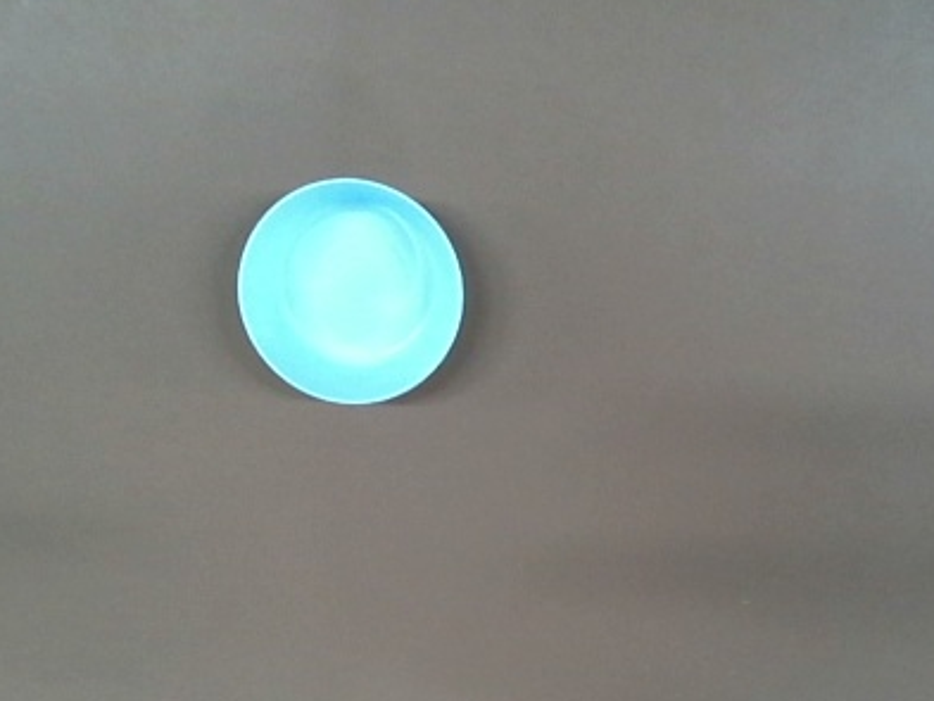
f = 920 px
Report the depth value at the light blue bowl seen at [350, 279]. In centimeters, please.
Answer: 53.1 cm.
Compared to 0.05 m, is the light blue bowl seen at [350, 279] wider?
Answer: Yes.
